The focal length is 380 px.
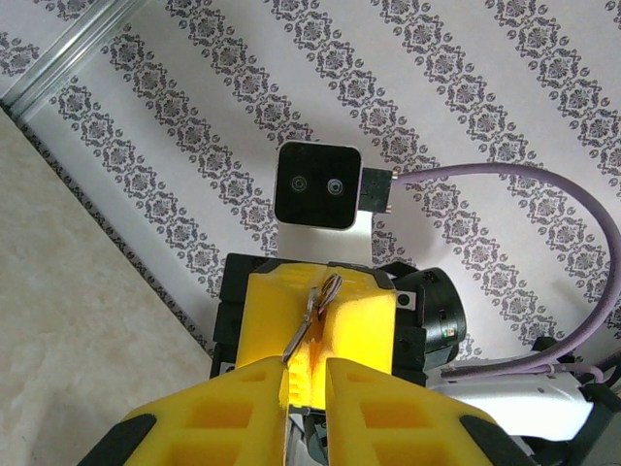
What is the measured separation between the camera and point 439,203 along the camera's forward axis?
0.66 m

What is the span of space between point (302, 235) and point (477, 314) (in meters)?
0.59

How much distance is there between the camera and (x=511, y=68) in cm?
62.3

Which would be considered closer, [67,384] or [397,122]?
[67,384]

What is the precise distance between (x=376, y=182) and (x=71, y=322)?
434 mm

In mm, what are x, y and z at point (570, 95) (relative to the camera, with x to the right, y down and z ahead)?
(436, -228, 623)

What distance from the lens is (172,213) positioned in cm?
70.2

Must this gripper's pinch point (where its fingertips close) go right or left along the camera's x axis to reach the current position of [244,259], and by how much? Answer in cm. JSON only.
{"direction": "left", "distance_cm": 3.4}

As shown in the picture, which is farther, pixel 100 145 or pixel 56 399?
pixel 100 145

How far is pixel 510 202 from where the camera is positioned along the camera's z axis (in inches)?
25.80

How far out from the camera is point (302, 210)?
0.647 feet

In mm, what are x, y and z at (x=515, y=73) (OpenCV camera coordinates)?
(346, -265, 624)

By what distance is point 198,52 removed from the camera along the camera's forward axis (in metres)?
0.66

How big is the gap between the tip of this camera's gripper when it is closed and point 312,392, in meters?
0.04

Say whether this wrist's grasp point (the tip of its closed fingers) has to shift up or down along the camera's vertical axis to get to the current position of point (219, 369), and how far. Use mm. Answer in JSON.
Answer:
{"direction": "down", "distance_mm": 33}

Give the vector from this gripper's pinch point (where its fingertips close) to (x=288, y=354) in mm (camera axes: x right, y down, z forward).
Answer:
(-6, -4, 3)

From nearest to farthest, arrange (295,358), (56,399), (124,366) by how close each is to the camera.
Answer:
(295,358)
(56,399)
(124,366)

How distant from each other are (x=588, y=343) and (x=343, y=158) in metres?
0.74

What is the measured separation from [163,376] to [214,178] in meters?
0.34

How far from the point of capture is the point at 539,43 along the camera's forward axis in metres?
0.62

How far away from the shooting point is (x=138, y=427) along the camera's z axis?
60mm

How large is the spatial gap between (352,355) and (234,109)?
621mm

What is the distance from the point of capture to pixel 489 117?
635mm

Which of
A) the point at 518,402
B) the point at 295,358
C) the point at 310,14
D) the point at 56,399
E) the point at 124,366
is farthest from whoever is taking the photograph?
the point at 310,14

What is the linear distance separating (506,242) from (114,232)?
714 millimetres

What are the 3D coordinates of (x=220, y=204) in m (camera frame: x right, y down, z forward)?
(-0.156, -0.053, 0.693)

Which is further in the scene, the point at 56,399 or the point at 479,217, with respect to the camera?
the point at 479,217
